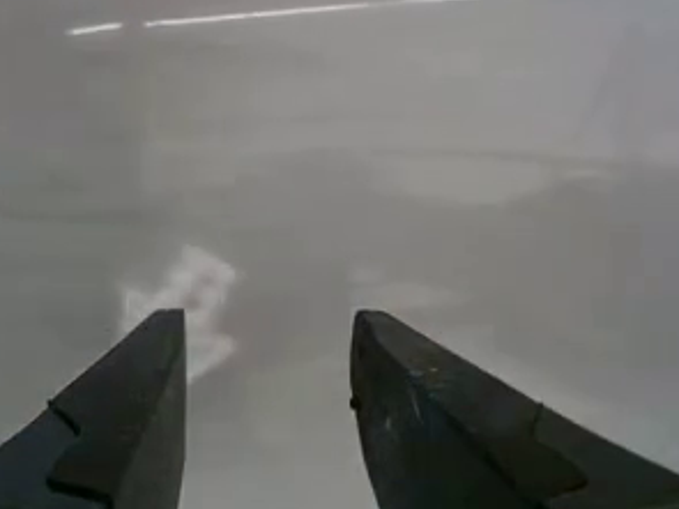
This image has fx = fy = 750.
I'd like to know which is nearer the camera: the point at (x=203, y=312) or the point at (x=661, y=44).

That's the point at (x=203, y=312).

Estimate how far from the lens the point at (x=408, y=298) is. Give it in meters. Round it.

Somewhere near 0.15 m.

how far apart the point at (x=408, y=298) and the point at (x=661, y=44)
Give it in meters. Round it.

That's roughly 0.08 m.

